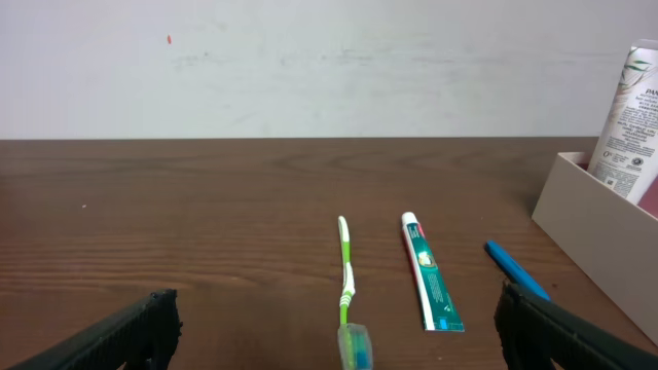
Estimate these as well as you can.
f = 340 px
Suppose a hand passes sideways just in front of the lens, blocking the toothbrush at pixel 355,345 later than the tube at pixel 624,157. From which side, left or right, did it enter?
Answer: right
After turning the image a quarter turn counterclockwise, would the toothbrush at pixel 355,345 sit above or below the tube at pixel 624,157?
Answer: below
